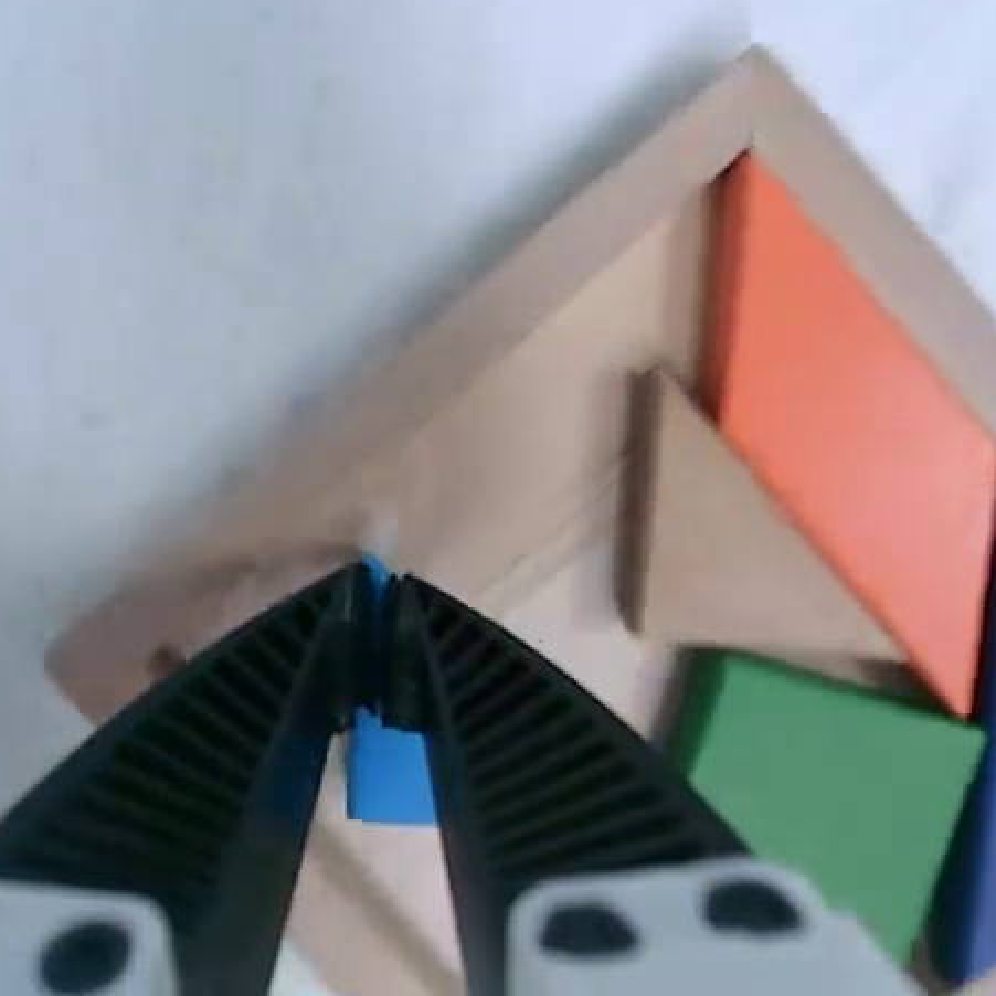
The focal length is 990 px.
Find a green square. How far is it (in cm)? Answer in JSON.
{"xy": [829, 776], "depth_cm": 12.4}
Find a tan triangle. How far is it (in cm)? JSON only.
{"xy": [718, 546], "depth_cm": 12.3}
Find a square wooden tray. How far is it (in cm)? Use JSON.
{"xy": [522, 301], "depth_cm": 12.3}
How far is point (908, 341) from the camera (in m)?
0.121
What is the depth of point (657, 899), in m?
0.074
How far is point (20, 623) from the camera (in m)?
0.130
